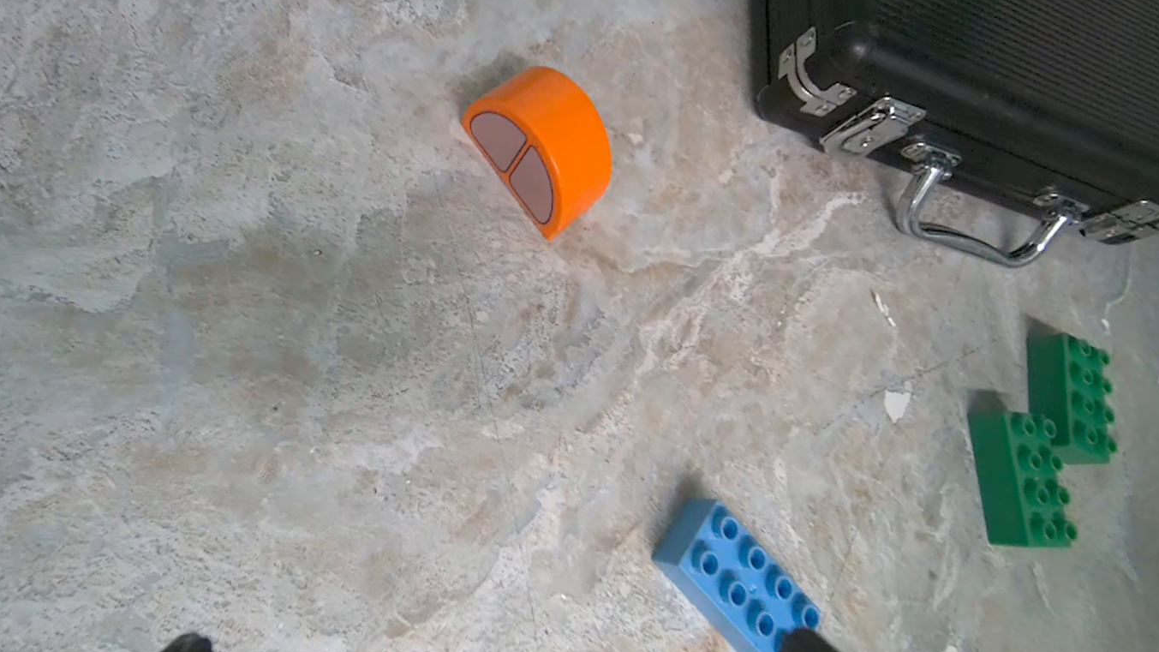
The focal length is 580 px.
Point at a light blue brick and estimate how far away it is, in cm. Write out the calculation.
Position in the image: (748, 596)
Edges: (702, 613), (767, 553)
Apparent span = sqrt((767 - 702)**2 + (613 - 553)**2) = 88 px
Physical span ~ 3.4 cm
Distance from the camera = focal length * physical span / apparent span = 580 * 3.4 / 88 = 22.4 cm
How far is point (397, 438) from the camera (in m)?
0.219
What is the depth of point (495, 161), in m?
0.253
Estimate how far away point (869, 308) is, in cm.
31.3
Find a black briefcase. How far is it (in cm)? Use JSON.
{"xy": [976, 50], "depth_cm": 28.4}
